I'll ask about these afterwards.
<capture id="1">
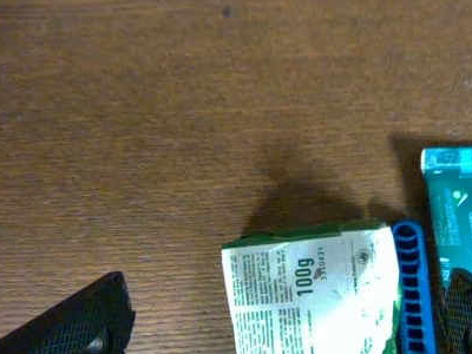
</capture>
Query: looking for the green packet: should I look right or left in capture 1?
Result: Right
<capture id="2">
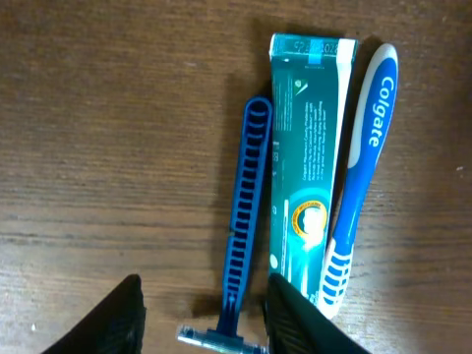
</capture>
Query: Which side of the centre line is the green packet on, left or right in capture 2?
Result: Right
